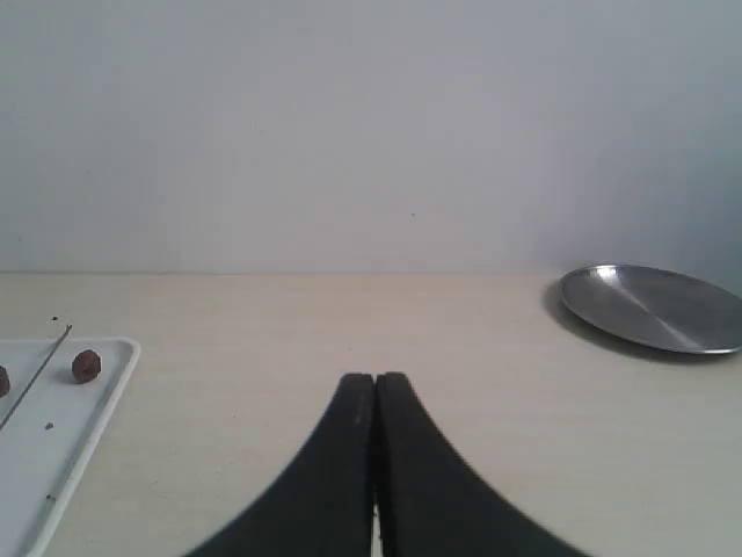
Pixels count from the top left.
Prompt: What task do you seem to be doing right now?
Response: No clear task is visible, as my gripper is just held over a mostly bare tabletop.

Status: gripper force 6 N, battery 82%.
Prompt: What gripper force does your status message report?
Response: The reported gripper force is 6 N.

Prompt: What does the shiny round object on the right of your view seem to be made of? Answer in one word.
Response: Metal

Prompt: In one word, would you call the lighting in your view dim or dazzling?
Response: Dim

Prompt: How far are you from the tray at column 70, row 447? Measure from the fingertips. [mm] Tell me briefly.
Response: 362 millimeters from the fingertips.

